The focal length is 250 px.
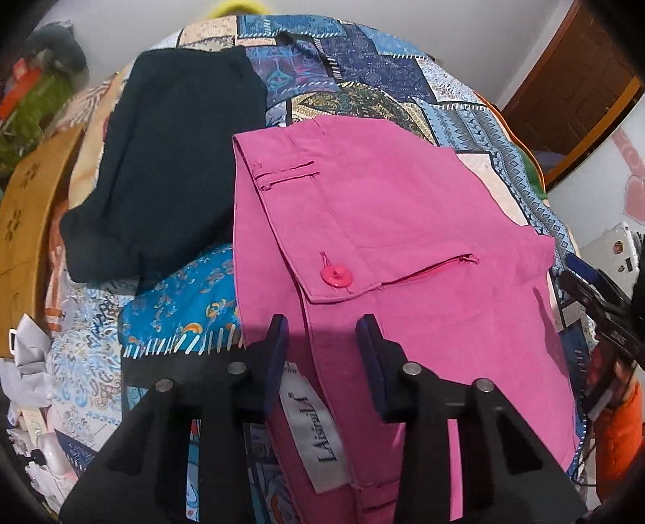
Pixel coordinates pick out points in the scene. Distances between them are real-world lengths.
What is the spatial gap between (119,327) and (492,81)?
2.489 meters

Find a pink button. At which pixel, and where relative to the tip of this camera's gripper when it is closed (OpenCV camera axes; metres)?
[336, 276], offset (0.007, -0.026, -0.002)

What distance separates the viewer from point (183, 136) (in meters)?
0.202

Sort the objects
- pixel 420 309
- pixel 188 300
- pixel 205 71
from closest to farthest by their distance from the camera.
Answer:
1. pixel 420 309
2. pixel 188 300
3. pixel 205 71

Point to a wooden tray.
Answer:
(24, 226)

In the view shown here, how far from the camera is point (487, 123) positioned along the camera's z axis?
0.345 meters

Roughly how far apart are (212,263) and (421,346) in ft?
0.512

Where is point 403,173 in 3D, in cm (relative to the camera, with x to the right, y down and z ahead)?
(7.4, -8.0, 21.2)

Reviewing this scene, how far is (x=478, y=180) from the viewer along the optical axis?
289mm

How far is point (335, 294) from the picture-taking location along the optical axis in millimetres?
123

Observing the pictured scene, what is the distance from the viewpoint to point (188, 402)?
0.200ft

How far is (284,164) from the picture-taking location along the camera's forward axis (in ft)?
0.578

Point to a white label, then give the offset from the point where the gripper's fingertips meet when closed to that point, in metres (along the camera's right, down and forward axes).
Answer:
(313, 435), offset (-0.004, 0.035, -0.050)

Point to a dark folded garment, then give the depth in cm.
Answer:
(169,161), 19.5 cm

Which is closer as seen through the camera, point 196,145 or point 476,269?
point 476,269

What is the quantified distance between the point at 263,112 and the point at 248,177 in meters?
0.109

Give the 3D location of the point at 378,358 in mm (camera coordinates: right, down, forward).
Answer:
(20, 36, 84)

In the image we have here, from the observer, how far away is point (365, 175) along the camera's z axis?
19.4 cm

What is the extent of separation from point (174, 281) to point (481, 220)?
0.310 metres

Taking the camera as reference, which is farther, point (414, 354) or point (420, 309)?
point (420, 309)

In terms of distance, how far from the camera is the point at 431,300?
0.143 meters
